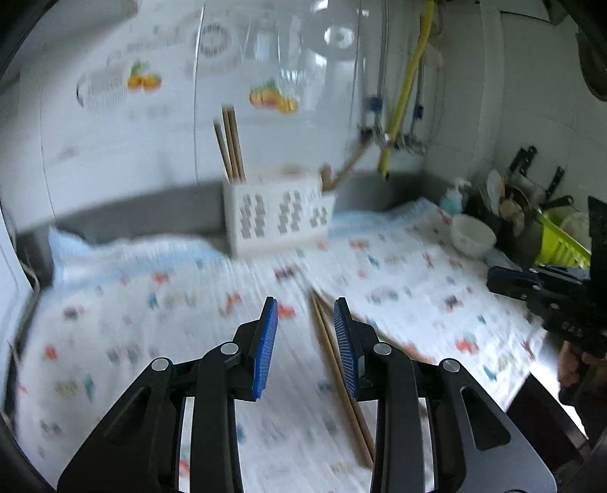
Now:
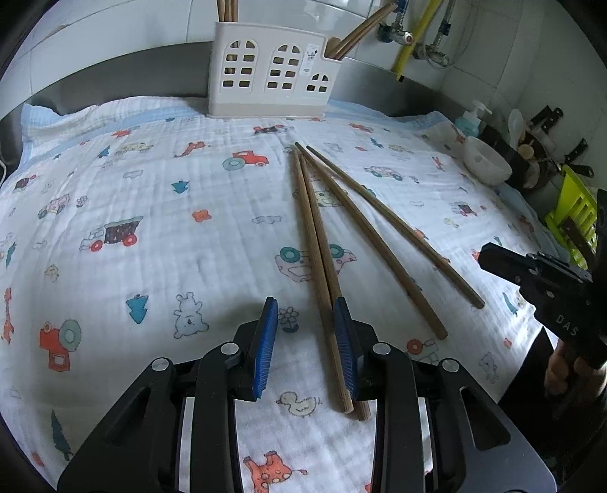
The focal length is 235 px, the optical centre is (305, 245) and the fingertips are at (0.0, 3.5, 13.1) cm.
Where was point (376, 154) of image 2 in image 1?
[375, 276]
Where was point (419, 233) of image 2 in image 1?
[410, 346]
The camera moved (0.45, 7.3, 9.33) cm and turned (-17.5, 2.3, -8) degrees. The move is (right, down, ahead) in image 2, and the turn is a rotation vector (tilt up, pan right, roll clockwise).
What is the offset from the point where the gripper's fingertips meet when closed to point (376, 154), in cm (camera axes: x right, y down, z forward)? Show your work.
Same point in image 1: (375, 276)
Lens distortion: too large to triangulate
Depth ≈ 29.4 cm
Right of the camera ≈ 9.7 cm
Down from the camera ≈ -12.4 cm
Offset = (right, down, depth) - fingertips = (9.7, -12.4, 29.4) - (0.0, 3.5, 13.1) = (9.7, -15.9, 16.3) cm
Between the fingers? no
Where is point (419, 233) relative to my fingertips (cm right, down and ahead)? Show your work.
Same point in image 1: (410, 346)
Lens distortion: too large to triangulate
Depth ≈ 20.1 cm
Right of the camera ≈ 10.6 cm
Down from the camera ≈ -1.1 cm
Offset = (right, down, depth) - fingertips = (10.6, -1.1, 20.1) - (0.0, 3.5, 13.1) = (10.6, -4.6, 7.0) cm
Between the fingers? no
